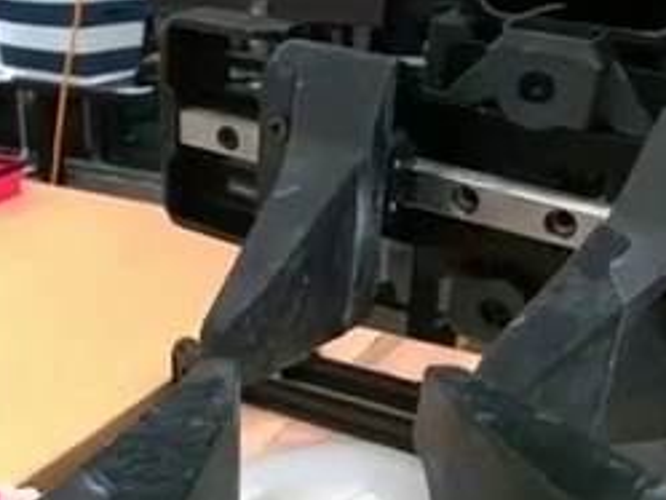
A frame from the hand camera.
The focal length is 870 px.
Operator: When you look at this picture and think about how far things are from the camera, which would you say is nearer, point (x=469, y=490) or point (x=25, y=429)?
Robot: point (x=469, y=490)
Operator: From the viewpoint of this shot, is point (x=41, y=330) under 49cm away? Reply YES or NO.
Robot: NO
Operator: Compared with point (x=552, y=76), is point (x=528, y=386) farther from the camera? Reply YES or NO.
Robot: NO
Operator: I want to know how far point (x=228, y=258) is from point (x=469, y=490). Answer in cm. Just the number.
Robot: 103.0
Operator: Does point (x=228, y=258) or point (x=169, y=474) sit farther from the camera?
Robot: point (x=228, y=258)
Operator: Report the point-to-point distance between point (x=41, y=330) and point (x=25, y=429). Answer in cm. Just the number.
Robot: 19.8
